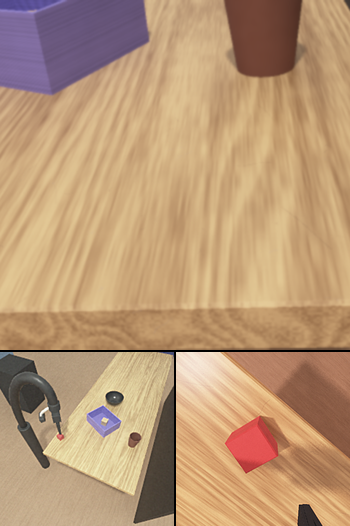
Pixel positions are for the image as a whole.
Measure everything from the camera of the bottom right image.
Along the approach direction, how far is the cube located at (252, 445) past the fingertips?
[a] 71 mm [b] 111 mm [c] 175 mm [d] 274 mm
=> [a] 71 mm
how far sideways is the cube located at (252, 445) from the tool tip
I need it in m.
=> right by 0.013 m
